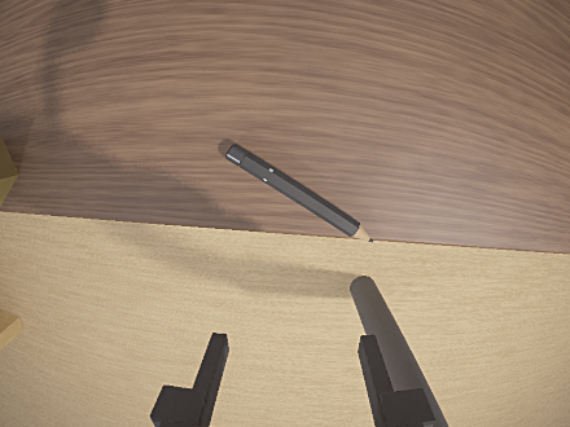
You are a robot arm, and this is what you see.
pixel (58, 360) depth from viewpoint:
111.3 cm
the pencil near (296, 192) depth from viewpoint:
15.9 cm
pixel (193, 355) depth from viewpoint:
104.8 cm
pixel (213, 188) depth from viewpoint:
16.8 cm
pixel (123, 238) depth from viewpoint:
92.9 cm
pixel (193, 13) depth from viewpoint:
14.2 cm
